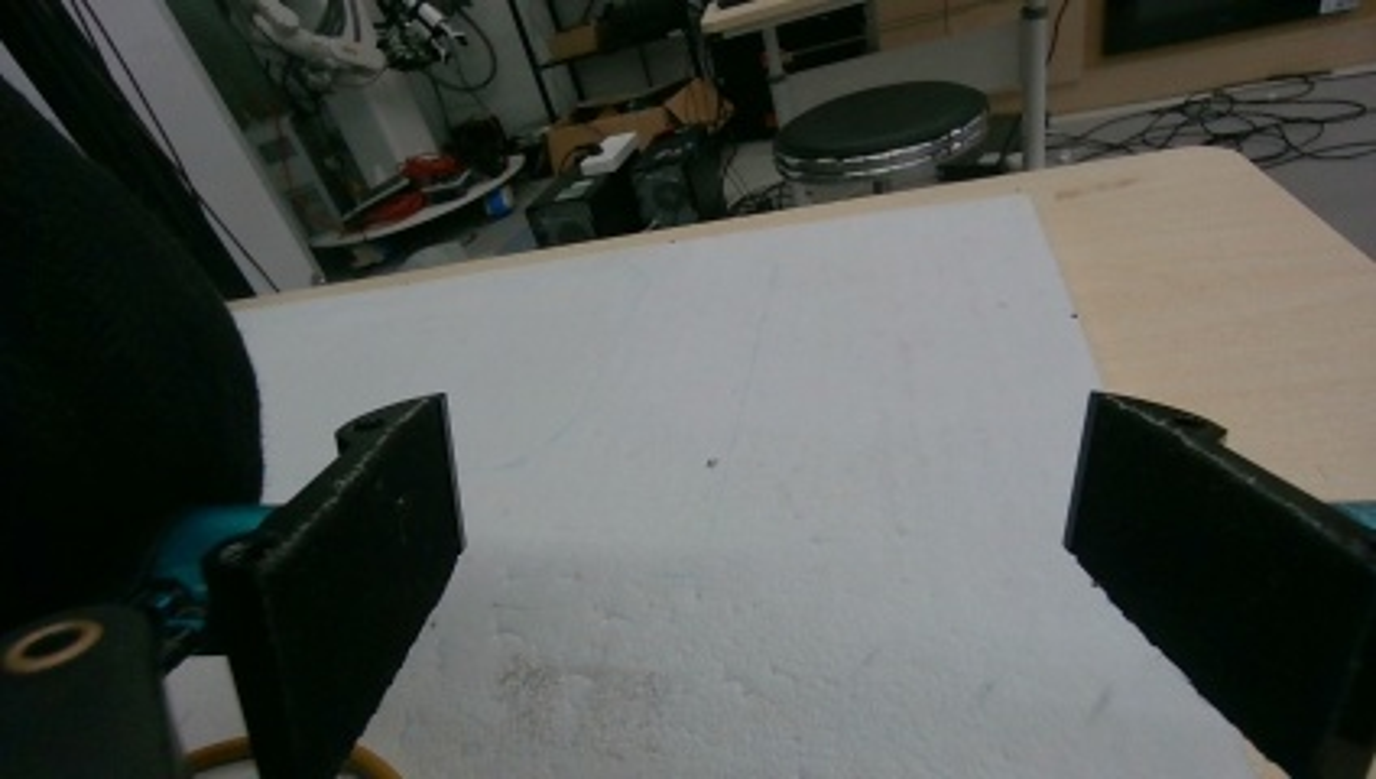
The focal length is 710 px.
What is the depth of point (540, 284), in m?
0.430
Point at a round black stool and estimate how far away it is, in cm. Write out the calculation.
Position in the image: (884, 128)
Opposite edges: (773, 150), (988, 114)
Size in pixels = sqrt((988 - 773)^2 + (150 - 114)^2) = 218 px
Real size: about 30.4 cm
Depth = focal length * real size / size in pixels = 710 * 30.4 / 218 = 99.0 cm
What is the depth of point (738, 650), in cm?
18.5
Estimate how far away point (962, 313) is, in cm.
28.5
